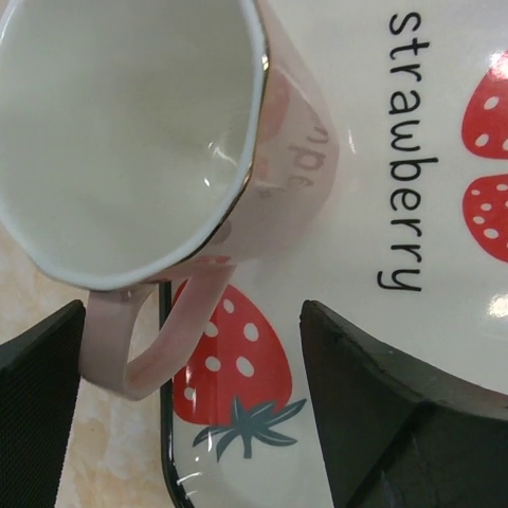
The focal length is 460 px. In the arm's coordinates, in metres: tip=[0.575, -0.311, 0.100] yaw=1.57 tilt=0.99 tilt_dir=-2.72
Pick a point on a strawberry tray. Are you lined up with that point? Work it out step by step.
Strawberry tray: at (478, 318)
Going straight down, the gripper lands at: (193, 313)
Error right in the picture: about 0.080 m
Error up in the picture: about -0.004 m
Picture right, in the arm's axes = (cos(yaw), sin(yaw)) = (cos(1.57), sin(1.57)) = (0.001, 1.000)
Picture up, in the arm's axes = (-sin(yaw), cos(yaw)) = (-1.000, 0.001)
Move = error right * picture right + error up * picture up = 0.080 * (0.001, 1.000) + (-0.004) * (-1.000, 0.001) = (0.004, 0.080) m
Goal = tip + move = (0.575, -0.311) + (0.004, 0.080) = (0.579, -0.231) m
Length of the move = sqrt(0.004^2 + 0.080^2) = 0.080 m
Lined up (within 0.02 m)? 0.080 >= 0.02, so no
